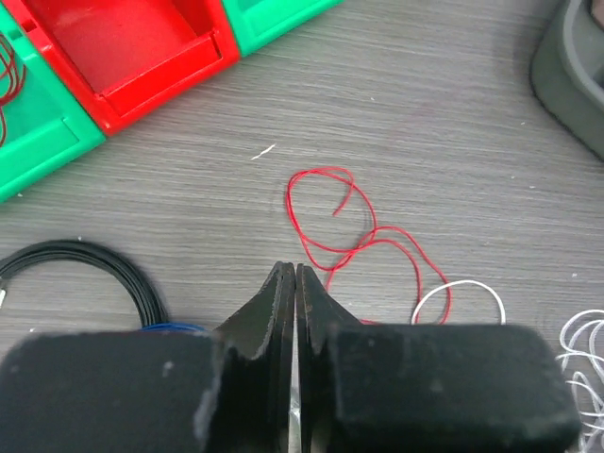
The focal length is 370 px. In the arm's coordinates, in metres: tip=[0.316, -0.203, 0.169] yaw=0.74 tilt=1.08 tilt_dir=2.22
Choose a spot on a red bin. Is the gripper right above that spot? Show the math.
Red bin: pixel (126, 56)
Going straight down, the gripper lands at: (265, 287)
Error right in the image ≈ -0.118 m
Error up in the image ≈ 0.189 m
Image right, in the arm's axes = (cos(yaw), sin(yaw)) = (cos(0.74), sin(0.74)) = (0.738, 0.674)
Image up, in the arm's axes = (-sin(yaw), cos(yaw)) = (-0.674, 0.738)
Move = error right × image right + error up × image up = -0.118 × (0.738, 0.674) + 0.189 × (-0.674, 0.738) = (-0.214, 0.060) m
New position = tip + move = (0.316, -0.203) + (-0.214, 0.060) = (0.102, -0.143) m
Length of the move = √((-0.214)² + 0.060²) = 0.222 m
Lined up (within 0.02 m)? 0.222 ≥ 0.02, so no
